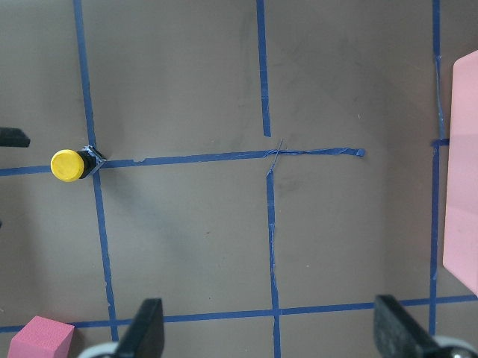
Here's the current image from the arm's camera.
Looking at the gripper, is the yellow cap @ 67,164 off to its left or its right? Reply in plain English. Left, judging by the image.
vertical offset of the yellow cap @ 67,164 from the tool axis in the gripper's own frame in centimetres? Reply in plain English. Shift 5.0 centimeters up to line up.
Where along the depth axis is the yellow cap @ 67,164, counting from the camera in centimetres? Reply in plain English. Roughly 40.5 centimeters.
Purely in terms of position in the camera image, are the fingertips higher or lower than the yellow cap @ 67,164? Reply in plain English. In the camera image, the fingertips appear lower than the yellow cap @ 67,164.
